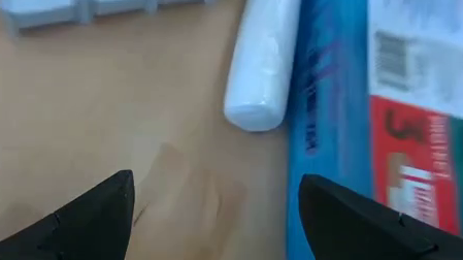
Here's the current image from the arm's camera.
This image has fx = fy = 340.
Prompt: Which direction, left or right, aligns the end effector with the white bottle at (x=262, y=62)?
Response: right

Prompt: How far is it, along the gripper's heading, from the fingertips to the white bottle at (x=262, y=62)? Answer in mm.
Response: 50

